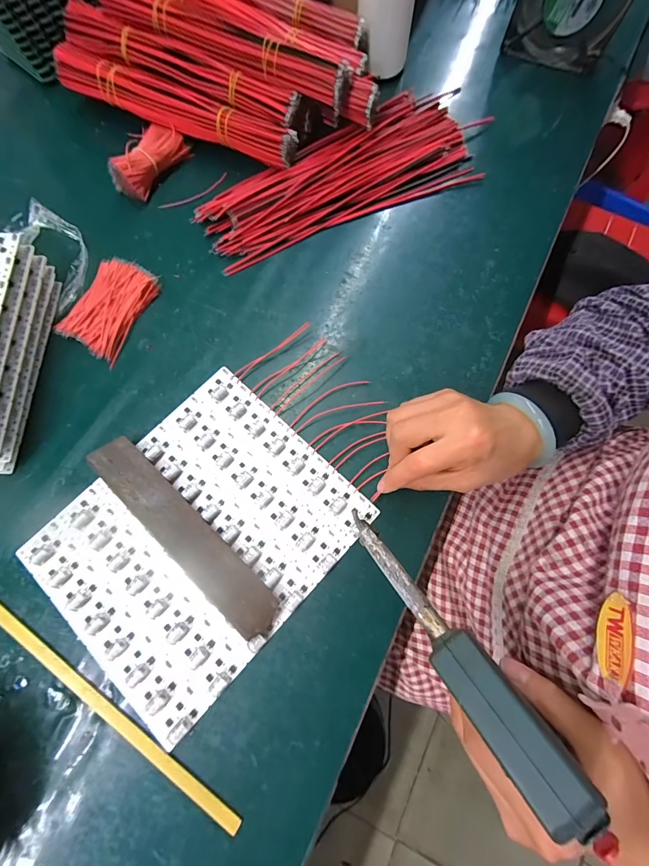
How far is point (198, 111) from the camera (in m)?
0.374
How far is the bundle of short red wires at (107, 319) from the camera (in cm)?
35.3
